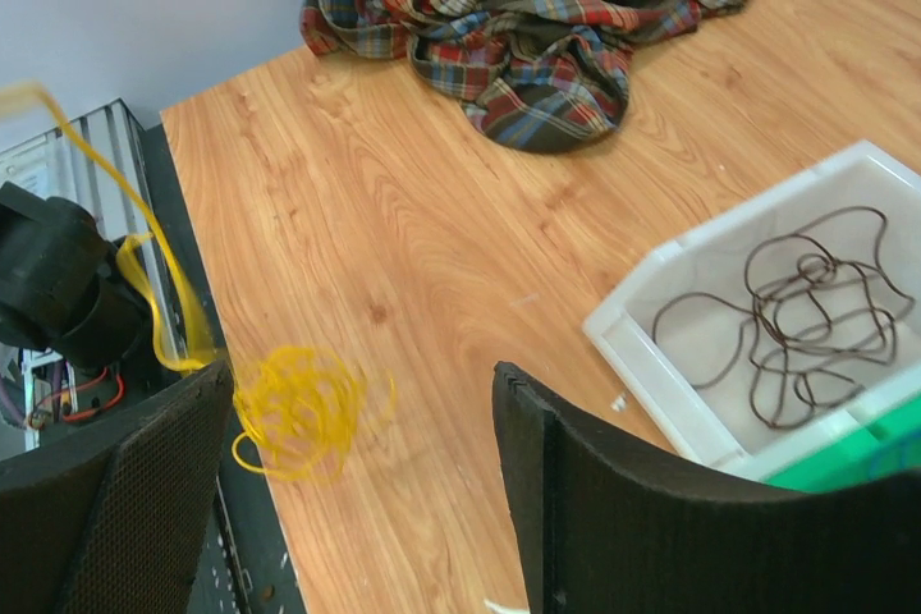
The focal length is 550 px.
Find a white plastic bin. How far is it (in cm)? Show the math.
Pixel: (704, 418)
Edge pixels: (733, 210), (851, 432)
Span in the image = sqrt((851 - 733)^2 + (432 - 210)^2) = 251 px
Actual span ≈ 12.5 cm
Depth = focal length * actual span / span in the image = 550 * 12.5 / 251 = 27.4 cm
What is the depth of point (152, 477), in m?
0.098
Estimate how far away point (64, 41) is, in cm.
54.3
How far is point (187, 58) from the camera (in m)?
0.601
